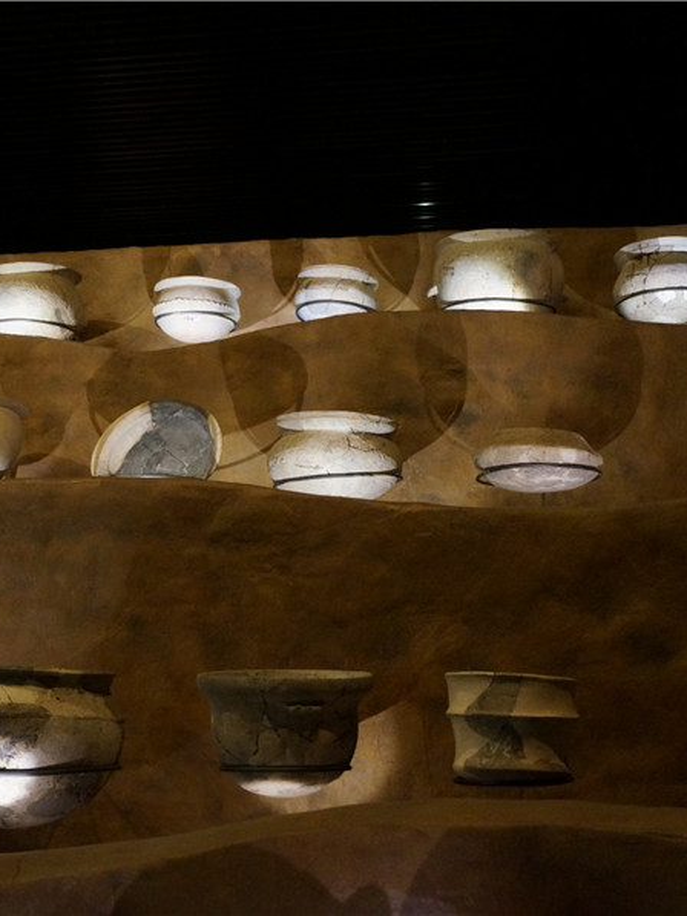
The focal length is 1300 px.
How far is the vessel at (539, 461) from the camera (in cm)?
299.1
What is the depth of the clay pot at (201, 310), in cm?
359.8
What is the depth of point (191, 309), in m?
3.52
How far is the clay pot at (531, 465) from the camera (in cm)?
299.1
